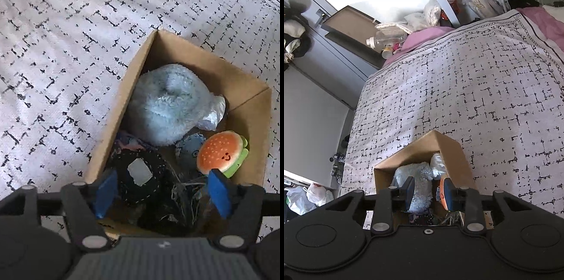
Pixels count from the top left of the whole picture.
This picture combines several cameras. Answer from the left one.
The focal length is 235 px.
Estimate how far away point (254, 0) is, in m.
0.511
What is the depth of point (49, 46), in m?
0.272
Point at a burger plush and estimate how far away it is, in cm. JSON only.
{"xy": [221, 153], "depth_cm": 24.1}
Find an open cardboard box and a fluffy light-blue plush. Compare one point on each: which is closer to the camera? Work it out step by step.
Open cardboard box: at (249, 109), depth ~ 28.0 cm
Fluffy light-blue plush: at (166, 103), depth ~ 21.9 cm
Compare the depths: 21.9 < 28.0
Answer: fluffy light-blue plush
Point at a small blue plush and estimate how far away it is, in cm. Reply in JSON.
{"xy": [189, 148], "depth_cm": 27.7}
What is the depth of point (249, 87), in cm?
26.7
